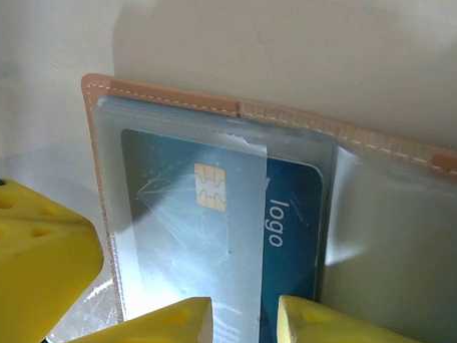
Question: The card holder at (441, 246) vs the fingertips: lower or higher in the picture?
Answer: higher

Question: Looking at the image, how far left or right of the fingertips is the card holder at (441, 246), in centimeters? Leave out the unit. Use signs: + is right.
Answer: 3.4

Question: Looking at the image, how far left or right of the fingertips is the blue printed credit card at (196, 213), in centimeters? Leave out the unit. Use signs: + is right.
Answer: -1.3

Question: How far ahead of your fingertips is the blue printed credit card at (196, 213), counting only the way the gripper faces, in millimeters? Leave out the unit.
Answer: 16

